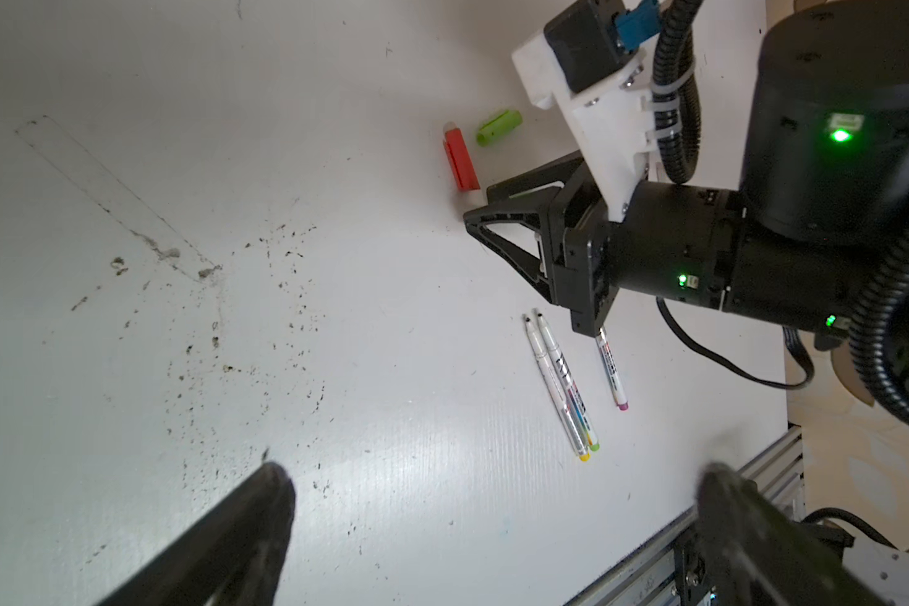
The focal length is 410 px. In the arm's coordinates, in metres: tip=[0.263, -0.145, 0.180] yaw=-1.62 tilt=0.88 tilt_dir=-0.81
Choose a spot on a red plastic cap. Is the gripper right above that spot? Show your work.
Red plastic cap: pixel (454, 142)
Where the gripper would land: (300, 384)
Gap right in the picture ~ 0.087 m
Gap up in the picture ~ 0.141 m
Picture right, in the arm's axes = (cos(yaw), sin(yaw)) = (cos(-1.62), sin(-1.62)) = (-0.049, -0.999)
Picture up, in the arm's axes = (-sin(yaw), cos(yaw)) = (0.999, -0.049)
Move = gap right * picture right + gap up * picture up = 0.087 * (-0.049, -0.999) + 0.141 * (0.999, -0.049) = (0.137, -0.094) m
Target = tip + move = (0.263, -0.145) + (0.137, -0.094) = (0.400, -0.239) m
Length of the move = sqrt(0.137**2 + (-0.094)**2) = 0.166 m
Lined up (within 0.02 m)? 0.166 >= 0.02, so no
